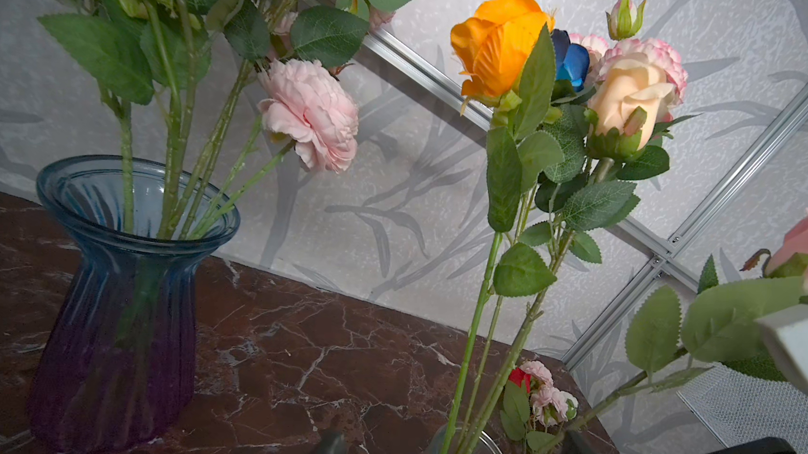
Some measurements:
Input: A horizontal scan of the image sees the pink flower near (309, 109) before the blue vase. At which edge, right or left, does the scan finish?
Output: Left
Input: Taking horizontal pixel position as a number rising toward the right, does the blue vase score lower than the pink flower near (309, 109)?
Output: Yes
